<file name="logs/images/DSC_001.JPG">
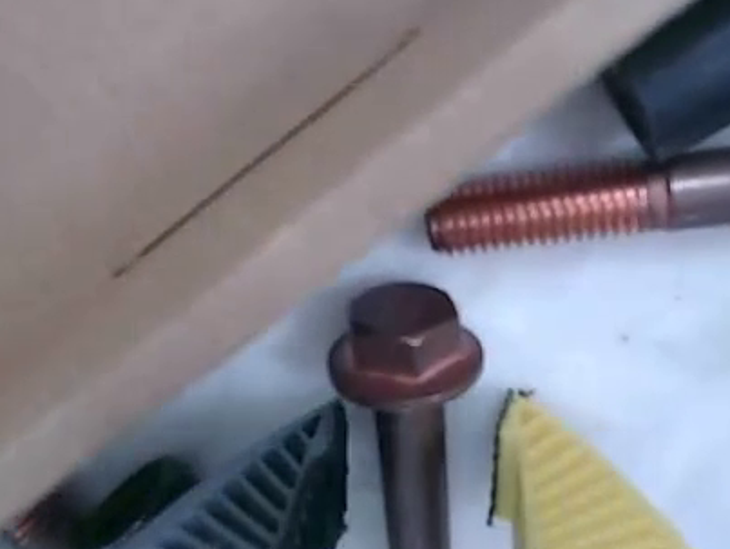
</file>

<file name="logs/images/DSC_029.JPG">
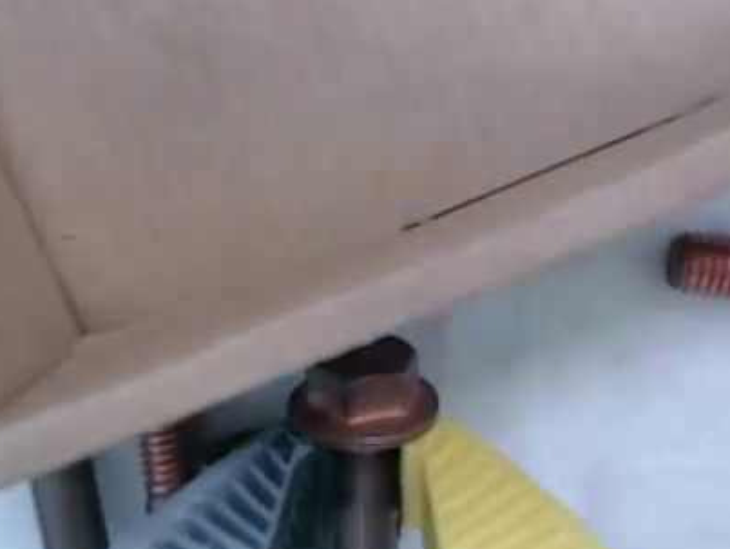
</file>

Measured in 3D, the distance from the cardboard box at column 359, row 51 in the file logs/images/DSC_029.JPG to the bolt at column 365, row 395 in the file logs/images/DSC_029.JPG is 5.4 centimeters.
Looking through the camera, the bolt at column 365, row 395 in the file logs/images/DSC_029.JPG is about 11.0 centimeters away.
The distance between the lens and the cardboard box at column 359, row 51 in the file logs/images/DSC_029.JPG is 12.8 centimeters.
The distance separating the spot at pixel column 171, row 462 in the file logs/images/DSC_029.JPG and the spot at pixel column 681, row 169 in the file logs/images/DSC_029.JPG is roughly 9.0 centimeters.
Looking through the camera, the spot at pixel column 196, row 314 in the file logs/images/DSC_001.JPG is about 7.6 centimeters away.
